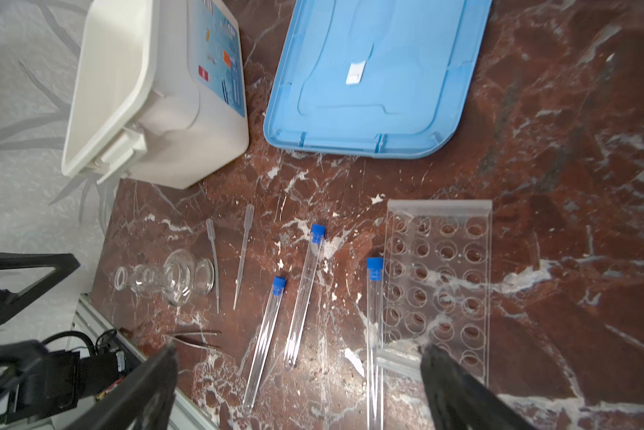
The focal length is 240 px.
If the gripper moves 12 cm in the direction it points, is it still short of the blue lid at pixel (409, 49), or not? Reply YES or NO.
YES
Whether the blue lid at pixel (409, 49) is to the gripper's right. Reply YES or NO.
YES
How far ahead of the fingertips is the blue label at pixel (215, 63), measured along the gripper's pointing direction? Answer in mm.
351
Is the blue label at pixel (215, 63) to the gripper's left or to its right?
left
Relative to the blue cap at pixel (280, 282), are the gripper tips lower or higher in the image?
lower
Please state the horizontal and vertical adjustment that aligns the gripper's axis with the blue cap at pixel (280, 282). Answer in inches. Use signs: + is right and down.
(-0.7, 4.7)
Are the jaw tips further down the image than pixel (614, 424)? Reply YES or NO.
NO
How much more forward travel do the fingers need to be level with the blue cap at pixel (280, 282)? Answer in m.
0.175
